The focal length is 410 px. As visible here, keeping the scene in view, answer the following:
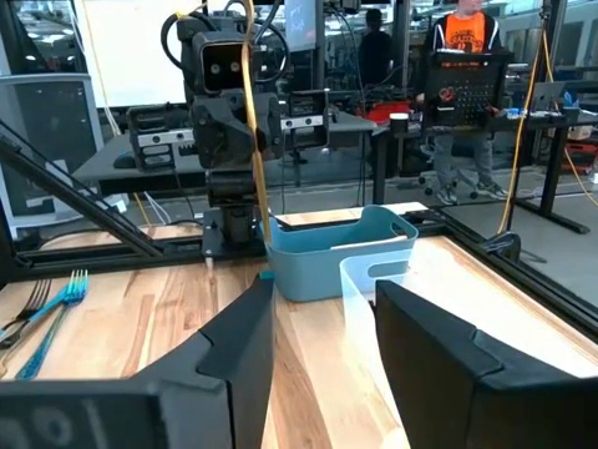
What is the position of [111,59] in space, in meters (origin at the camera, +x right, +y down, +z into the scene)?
(-1.396, -1.229, 2.954)

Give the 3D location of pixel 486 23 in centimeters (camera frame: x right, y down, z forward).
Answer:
(105.5, -113.3, 226.7)

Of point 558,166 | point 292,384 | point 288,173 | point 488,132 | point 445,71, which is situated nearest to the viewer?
point 292,384

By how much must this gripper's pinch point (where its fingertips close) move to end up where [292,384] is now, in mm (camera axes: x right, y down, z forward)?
(-15, 141, 292)

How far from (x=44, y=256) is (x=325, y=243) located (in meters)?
0.455

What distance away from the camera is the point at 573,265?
2.380 meters

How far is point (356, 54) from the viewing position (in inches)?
122.28

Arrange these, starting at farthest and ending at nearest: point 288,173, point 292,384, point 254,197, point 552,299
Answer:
1. point 288,173
2. point 254,197
3. point 552,299
4. point 292,384

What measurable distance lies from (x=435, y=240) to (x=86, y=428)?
73.1 centimetres

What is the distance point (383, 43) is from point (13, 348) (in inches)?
130.67

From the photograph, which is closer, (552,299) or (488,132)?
(552,299)

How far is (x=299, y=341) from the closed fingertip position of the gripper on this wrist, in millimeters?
376

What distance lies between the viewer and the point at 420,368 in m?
0.077

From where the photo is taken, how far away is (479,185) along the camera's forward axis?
3329 mm

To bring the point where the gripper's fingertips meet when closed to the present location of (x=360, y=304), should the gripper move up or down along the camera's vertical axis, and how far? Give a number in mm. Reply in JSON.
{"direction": "down", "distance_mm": 66}

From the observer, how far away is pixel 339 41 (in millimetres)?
3115

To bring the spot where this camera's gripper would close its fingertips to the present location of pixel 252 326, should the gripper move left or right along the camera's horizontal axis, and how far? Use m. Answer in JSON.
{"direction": "left", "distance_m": 0.017}

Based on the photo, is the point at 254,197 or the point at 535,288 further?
the point at 254,197

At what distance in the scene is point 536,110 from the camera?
2578 mm

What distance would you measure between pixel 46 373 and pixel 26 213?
168.8 cm

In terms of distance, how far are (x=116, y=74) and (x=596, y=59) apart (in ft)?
15.040

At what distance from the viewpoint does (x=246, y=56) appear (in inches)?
14.30

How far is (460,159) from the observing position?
3.363m

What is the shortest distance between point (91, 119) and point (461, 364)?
207.5 centimetres

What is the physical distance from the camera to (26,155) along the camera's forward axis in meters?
0.562

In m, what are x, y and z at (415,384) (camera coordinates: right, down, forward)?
(0.023, 0.031, 0.079)

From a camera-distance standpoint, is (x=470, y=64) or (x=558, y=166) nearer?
(x=470, y=64)
